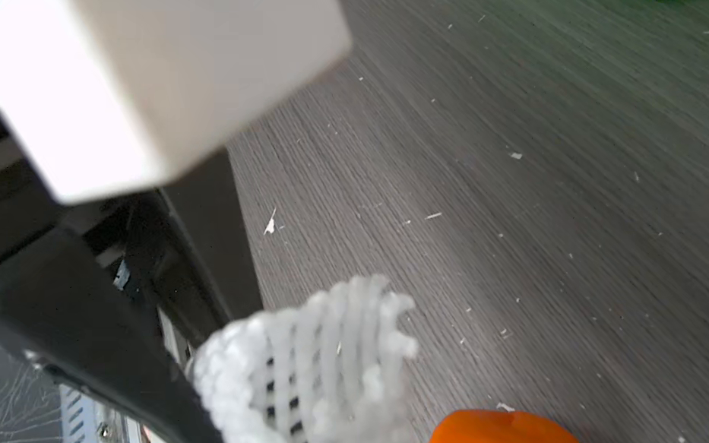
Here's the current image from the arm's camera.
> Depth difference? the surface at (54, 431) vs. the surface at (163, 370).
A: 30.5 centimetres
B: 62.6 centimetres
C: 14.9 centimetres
A
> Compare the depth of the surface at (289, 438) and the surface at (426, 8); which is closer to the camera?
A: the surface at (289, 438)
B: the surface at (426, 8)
A
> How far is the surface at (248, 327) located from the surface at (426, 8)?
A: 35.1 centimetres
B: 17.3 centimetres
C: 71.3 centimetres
A
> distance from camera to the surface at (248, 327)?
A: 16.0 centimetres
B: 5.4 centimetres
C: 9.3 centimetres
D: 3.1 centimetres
C
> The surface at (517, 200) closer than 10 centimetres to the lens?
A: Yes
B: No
B
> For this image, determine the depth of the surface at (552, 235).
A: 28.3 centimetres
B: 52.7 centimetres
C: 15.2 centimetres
A
